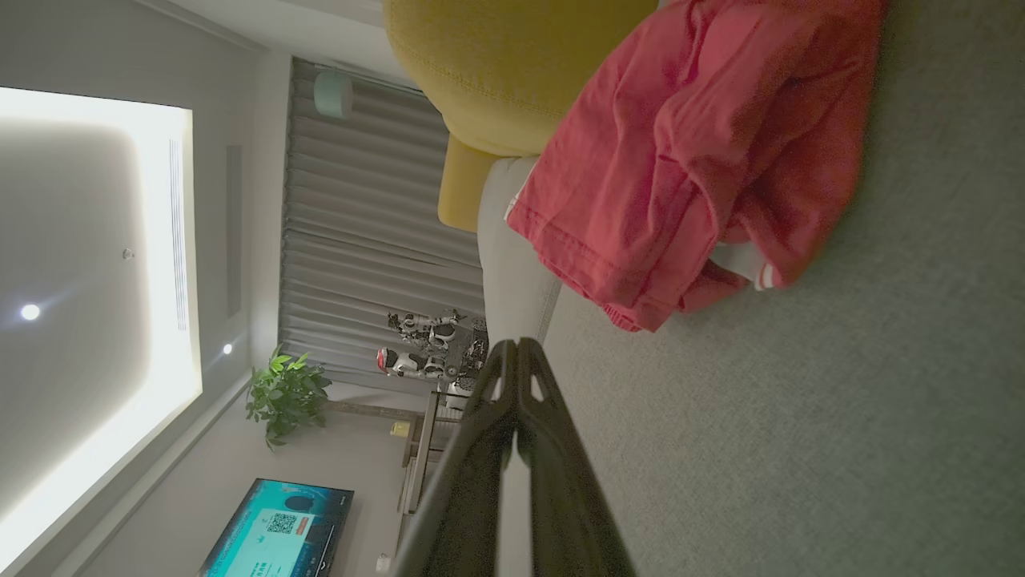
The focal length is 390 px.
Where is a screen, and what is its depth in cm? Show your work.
Location: (239, 544)
Opposite edges: (226, 526), (338, 541)
Span in pixels = √((338 - 226)² + (541 - 526)²) = 113 px
Physical span ≈ 72.7 cm
Depth = focal length × physical span / span in pixels = 390 × 72.7 / 113 = 250.9 cm
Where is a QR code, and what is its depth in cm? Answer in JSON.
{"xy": [281, 522], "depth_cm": 263.3}
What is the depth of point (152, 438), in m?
2.792
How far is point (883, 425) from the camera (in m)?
0.122
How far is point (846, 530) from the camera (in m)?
0.127
